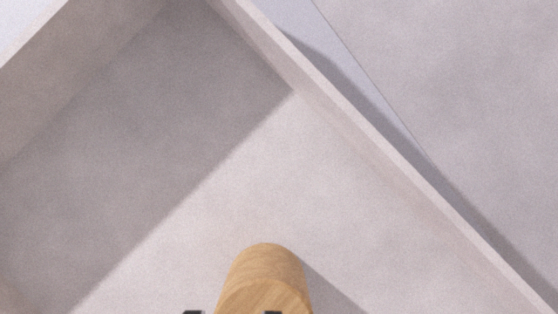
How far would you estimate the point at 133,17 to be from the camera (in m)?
0.19

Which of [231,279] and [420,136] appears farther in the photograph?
[420,136]

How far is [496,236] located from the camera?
8.41 inches

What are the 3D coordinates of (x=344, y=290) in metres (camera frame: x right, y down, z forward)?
(0.031, 0.063, 0.208)

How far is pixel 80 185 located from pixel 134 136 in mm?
34

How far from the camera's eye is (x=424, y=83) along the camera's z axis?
21.1cm

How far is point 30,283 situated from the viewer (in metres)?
0.21

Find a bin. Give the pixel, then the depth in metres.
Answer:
(211, 174), 0.206 metres

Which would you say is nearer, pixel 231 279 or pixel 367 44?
pixel 231 279

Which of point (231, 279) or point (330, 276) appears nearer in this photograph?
point (231, 279)

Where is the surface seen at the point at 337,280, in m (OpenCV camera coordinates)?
(0.028, 0.058, 0.208)

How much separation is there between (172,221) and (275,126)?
66mm

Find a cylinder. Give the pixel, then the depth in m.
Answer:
(265,283), 0.149 m

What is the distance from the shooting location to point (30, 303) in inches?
8.10

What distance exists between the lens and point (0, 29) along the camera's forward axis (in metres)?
0.21

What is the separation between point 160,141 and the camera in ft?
0.67

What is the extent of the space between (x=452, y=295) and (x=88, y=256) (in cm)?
17.3

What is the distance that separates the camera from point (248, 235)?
0.21m

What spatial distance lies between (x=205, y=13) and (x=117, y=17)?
42 millimetres
